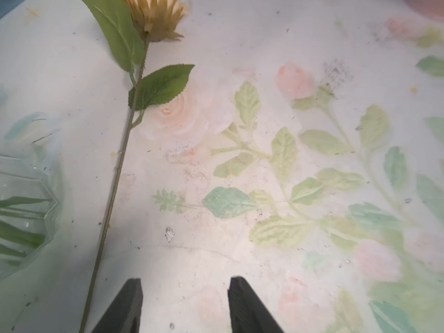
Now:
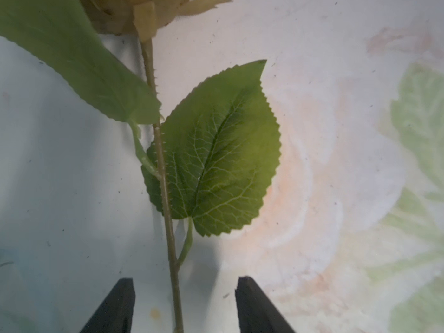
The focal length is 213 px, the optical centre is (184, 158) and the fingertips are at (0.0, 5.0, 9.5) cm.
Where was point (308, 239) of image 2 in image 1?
[191, 134]
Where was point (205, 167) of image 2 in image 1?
[156, 92]
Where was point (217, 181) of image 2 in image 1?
[159, 98]
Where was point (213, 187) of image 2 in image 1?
[157, 100]
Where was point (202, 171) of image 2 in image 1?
[154, 93]
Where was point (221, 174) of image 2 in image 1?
[162, 96]
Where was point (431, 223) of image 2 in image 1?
[238, 136]
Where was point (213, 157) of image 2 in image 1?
[161, 91]
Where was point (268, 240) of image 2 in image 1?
[174, 131]
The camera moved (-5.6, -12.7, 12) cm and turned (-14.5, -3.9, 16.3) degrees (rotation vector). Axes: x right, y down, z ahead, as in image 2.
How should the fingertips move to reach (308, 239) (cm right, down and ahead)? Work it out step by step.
In image 1: (191, 134)
Lens distortion: small
Corrected for the turn = (191, 134) rotated by (14.5, 3.9, -16.3) degrees = (191, 74)
Disparity in y = 74 − 239 = -165 px
Pixels from centre = 74 − 158 = -84 px
Depth = (focal length × move down − pixels from centre × move ahead) ÷ disparity = (213 × (-12.7) − (-84) × 12) ÷ (-165) = (-2705.1 − (-1008)) ÷ (-165) = -1697.1 ÷ (-165) = 10.3 cm
Right of the camera ≈ 6.0 cm
Down from the camera ≈ 3.6 cm
From the fingertips = (right, down, depth) − fingertips = (6.0, 3.6, 10.3) − (0.0, 5.0, 9.5) = (6.0, -1.4, 0.8) cm
If I closed now, would that point be between the fingertips? no
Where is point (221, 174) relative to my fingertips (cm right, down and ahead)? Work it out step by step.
In image 1: (162, 96)
Lens distortion: small, but non-square pixels can throw off triangulation
Depth by eye ≈ 11.1 cm
Right of the camera = (x − centre x) × depth ÷ focal length = (221 − 184) × 11.1 ÷ 213 = 1.9 cm
Down from the camera = (y − centre y) × depth ÷ focal length = (174 − 158) × 11.1 ÷ 213 = 0.8 cm
From the fingertips = (right, down, depth) − fingertips = (1.9, 0.8, 11.1) − (0.0, 5.0, 9.5) = (1.9, -4.2, 1.6) cm
If I closed now, would that point be between the fingertips? no
